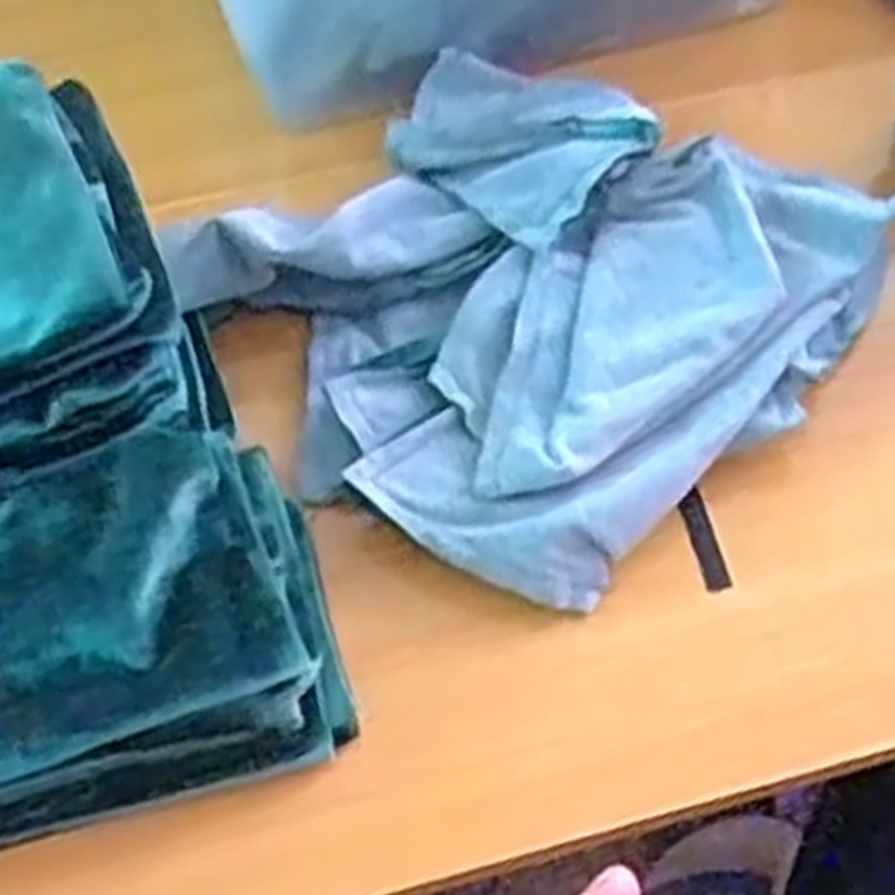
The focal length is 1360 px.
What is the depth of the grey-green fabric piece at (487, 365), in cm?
51.3
